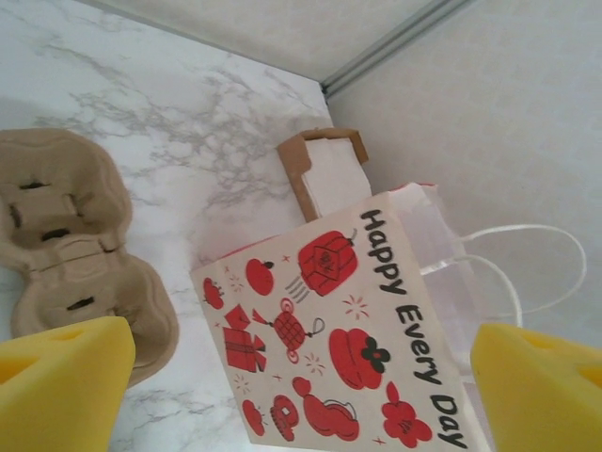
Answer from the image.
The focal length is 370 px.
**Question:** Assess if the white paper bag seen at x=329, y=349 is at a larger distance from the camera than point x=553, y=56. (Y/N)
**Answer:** N

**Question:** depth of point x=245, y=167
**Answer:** 553 mm

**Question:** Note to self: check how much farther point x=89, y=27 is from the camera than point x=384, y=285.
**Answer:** 157 mm

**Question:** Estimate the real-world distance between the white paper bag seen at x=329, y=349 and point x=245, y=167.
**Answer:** 321 mm

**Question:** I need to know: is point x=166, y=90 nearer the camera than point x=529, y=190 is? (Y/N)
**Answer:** Y

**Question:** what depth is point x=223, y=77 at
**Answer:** 581 mm

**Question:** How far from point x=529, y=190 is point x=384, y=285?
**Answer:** 505 mm

